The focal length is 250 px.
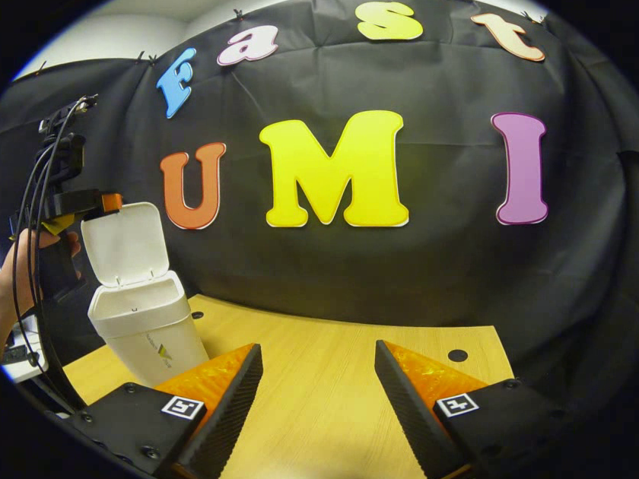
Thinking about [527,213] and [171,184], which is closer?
[527,213]

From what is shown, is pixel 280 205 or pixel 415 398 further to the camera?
pixel 280 205

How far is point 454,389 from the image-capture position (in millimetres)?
77

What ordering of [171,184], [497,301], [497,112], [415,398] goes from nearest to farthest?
[415,398], [497,112], [497,301], [171,184]

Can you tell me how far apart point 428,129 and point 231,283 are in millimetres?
755

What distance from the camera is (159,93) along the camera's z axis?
2.260 feet

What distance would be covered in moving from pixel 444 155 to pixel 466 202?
12.8 centimetres

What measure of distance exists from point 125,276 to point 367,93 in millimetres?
760

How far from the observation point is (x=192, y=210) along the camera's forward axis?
2.372 feet

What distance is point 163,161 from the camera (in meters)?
0.72

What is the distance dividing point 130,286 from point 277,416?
0.46 m

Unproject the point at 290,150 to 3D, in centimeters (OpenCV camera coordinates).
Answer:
(-7.1, -25.3, 57.5)

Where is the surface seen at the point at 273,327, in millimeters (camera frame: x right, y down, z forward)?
(-140, 303, 691)

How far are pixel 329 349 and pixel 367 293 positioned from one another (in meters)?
0.20

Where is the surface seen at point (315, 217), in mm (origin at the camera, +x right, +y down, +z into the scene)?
(-10, -63, 597)

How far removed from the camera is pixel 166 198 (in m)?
0.75

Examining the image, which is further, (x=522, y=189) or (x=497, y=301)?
(x=497, y=301)

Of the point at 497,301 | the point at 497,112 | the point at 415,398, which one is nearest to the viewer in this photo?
the point at 415,398

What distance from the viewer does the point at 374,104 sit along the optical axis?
48.7 centimetres

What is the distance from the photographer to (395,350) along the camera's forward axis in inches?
4.99

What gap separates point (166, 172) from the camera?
72.9 cm

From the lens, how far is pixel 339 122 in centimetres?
52.3

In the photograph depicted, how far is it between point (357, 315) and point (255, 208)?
0.45 metres
